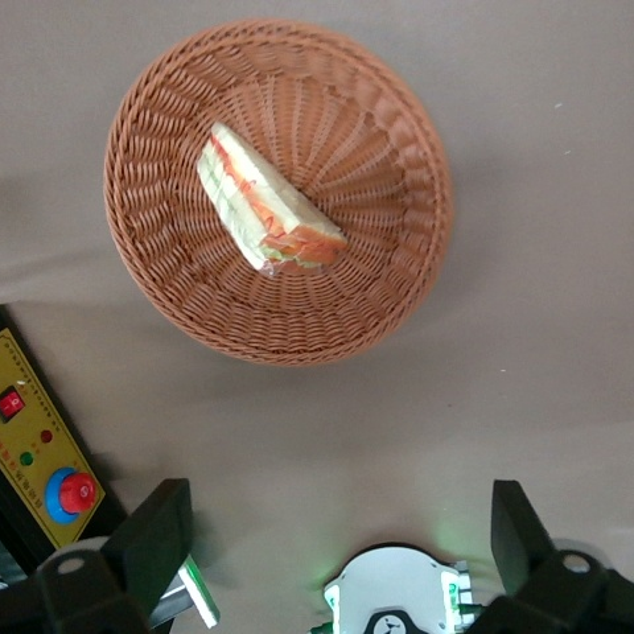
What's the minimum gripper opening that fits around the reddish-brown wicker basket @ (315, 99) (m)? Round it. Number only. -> 0.29
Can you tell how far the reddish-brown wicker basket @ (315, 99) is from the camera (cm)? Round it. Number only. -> 44
